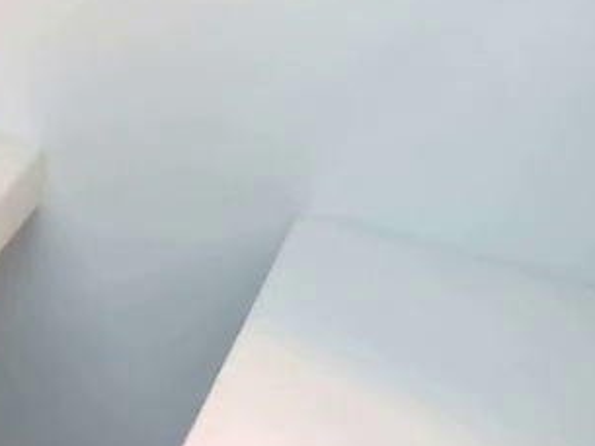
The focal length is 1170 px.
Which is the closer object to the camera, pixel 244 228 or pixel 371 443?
pixel 371 443

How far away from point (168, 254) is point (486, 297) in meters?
0.176

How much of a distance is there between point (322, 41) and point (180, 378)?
22.0 cm

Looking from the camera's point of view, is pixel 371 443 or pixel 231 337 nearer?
pixel 371 443

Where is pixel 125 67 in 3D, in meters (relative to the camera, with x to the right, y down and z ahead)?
(-0.086, -0.079, 0.604)

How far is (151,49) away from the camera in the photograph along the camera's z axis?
1.961ft

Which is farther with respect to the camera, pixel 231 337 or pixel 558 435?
pixel 231 337

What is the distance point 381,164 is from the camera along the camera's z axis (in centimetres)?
61.0

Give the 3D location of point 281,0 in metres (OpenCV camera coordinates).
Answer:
(-0.007, -0.108, 0.577)

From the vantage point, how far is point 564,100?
579 mm

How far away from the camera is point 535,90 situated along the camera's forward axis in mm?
579

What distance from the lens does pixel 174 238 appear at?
644mm

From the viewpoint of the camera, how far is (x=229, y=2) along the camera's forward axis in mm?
581

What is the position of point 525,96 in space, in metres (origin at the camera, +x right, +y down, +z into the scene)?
(0.114, -0.064, 0.581)

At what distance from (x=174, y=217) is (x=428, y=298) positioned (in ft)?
0.487

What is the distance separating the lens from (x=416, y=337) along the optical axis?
1.784 feet

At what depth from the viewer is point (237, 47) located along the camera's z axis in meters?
0.591

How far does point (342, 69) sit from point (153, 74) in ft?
0.315

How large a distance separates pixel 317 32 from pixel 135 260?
0.547ft

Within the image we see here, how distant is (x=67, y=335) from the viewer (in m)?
0.679

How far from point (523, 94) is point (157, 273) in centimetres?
22.3
